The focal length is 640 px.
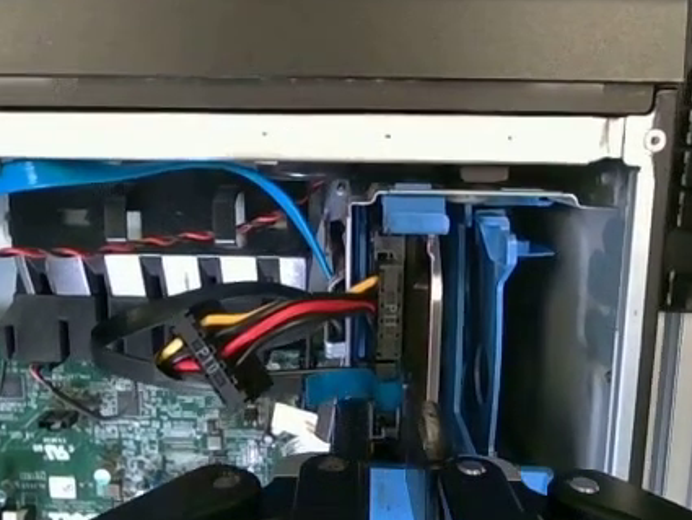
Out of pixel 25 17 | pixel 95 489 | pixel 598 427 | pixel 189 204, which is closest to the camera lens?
pixel 25 17

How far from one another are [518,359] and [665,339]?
6.11 inches

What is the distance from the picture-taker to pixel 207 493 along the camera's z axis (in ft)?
0.325

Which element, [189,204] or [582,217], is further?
[189,204]

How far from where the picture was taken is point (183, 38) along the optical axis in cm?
14.2

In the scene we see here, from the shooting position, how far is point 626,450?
165 millimetres

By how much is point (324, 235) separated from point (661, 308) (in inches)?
7.22

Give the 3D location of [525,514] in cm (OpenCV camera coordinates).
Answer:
(2.5, 3.6, 9.2)

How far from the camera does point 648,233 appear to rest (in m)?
0.154

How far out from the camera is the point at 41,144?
14.8 centimetres

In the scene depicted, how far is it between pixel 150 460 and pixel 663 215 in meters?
0.271

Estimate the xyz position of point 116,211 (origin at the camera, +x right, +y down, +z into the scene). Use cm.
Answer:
(-7.6, -1.6, 21.2)

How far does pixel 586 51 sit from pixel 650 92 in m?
0.018

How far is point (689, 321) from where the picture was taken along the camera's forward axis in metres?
0.336

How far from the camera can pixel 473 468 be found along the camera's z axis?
0.107 m

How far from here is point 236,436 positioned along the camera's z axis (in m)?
0.325

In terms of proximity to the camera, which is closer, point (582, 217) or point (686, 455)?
point (582, 217)

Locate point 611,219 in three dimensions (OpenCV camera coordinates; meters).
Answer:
(0.070, -0.011, 0.168)

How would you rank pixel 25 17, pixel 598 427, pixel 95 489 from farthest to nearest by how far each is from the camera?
pixel 95 489, pixel 598 427, pixel 25 17

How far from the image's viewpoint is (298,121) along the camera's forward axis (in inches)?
5.77

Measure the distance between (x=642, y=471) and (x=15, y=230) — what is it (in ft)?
0.690

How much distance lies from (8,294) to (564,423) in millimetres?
273

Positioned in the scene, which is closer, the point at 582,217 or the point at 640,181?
the point at 640,181
